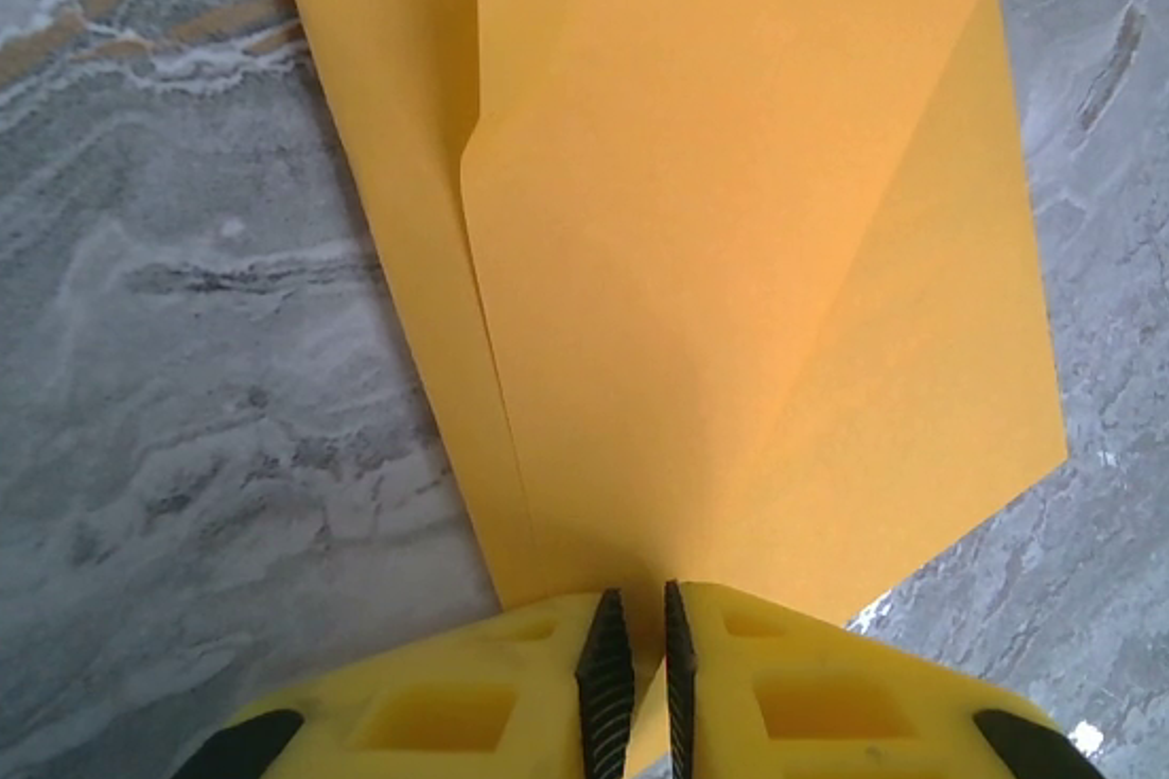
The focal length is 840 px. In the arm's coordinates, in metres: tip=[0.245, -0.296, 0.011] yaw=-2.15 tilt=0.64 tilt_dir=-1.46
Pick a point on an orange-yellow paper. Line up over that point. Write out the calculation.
Orange-yellow paper: pixel (662, 64)
Going straight down, the gripper lands at: (632, 626)
Offset right in the picture: about 0.002 m
Offset up in the picture: about 0.062 m
Picture right, in the arm's axes = (cos(yaw), sin(yaw)) = (cos(-2.15), sin(-2.15)) = (-0.547, -0.837)
Picture up, in the arm's axes = (-sin(yaw), cos(yaw)) = (0.837, -0.547)
Move = offset right * picture right + offset up * picture up = 0.002 * (-0.547, -0.837) + 0.062 * (0.837, -0.547) = (0.051, -0.036) m
Target = tip + move = (0.245, -0.296) + (0.051, -0.036) = (0.296, -0.332) m
Distance to move = sqrt(0.051^2 + (-0.036)^2) = 0.062 m
Lined up before the move (within 0.02 m)? 0.062 >= 0.02, so no
